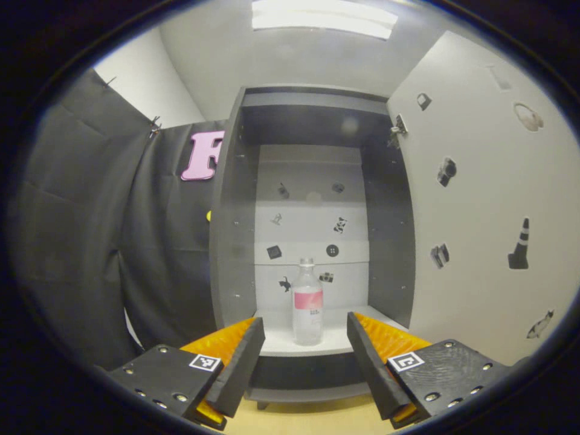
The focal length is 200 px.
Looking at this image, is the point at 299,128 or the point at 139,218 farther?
the point at 139,218

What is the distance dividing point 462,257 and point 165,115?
7.542 ft

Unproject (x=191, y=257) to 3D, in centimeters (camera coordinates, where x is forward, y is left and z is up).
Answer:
(76.3, 44.1, -19.8)

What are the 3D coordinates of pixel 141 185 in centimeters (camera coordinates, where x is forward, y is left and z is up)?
(82.2, 82.3, 19.9)

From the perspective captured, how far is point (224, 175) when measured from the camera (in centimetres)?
31.1

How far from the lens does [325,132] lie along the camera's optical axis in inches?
21.23

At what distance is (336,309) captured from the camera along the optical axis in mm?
537

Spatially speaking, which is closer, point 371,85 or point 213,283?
point 213,283

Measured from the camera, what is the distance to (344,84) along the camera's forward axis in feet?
5.235

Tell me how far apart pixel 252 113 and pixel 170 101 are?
189.0 cm

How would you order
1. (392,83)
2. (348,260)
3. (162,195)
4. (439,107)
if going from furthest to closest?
(392,83) → (162,195) → (348,260) → (439,107)

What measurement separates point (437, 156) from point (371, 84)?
2.084m

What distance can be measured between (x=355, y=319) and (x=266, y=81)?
2.433 metres

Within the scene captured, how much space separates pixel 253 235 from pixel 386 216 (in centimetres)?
38.9

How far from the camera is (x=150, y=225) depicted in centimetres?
77.6

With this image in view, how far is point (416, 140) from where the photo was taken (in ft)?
0.958

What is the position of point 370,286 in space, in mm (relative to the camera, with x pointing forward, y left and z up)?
(538, -252, -248)

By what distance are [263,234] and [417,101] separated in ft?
1.904

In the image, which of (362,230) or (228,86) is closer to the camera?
(362,230)

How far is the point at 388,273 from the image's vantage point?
17.25 inches

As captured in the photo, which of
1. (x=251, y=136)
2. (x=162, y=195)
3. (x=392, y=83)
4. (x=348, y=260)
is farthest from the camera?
(x=392, y=83)

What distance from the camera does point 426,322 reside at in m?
0.232

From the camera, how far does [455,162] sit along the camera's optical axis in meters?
0.198
